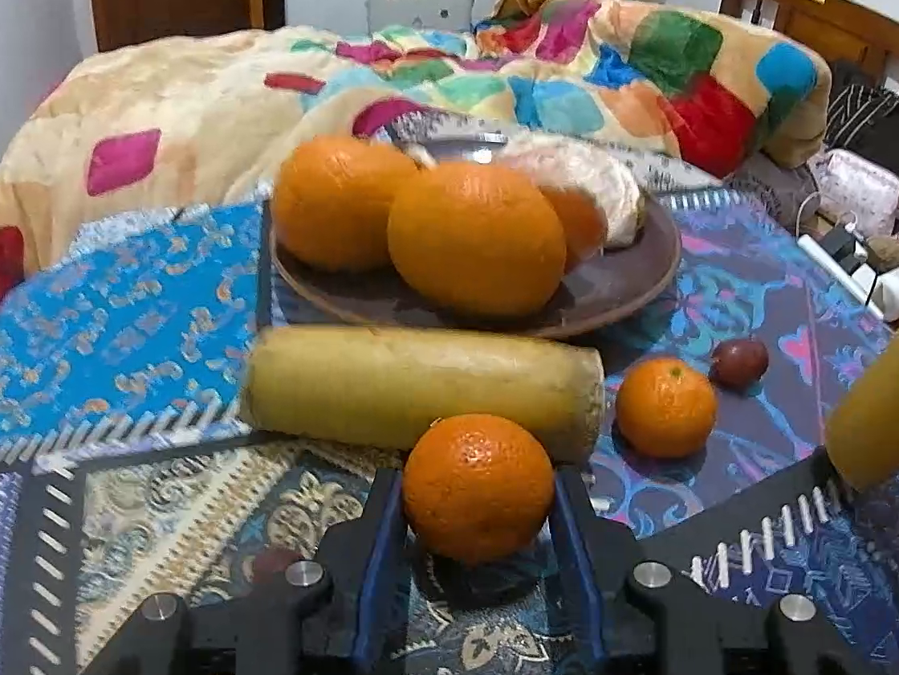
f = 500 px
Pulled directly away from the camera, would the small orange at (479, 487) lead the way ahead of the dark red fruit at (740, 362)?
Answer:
No.
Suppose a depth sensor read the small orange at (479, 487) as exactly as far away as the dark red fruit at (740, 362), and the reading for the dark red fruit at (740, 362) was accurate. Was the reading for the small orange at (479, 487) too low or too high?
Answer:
Too high.
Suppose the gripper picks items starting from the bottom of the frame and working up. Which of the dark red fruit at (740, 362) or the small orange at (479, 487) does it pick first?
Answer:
The small orange.
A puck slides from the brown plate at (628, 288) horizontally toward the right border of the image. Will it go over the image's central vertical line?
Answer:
No.
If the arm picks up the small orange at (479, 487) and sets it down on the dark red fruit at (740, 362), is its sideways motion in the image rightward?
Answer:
Yes.
